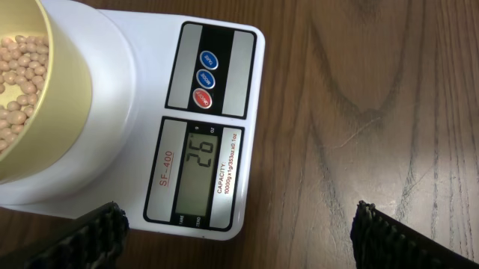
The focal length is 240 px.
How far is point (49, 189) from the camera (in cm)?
14.5
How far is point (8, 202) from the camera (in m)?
0.146
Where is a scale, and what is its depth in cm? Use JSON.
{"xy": [157, 158], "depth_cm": 15.8}
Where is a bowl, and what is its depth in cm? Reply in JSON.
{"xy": [47, 137], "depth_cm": 11.4}
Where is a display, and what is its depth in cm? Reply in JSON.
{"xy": [202, 143], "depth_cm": 16.1}
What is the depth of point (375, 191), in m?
0.165
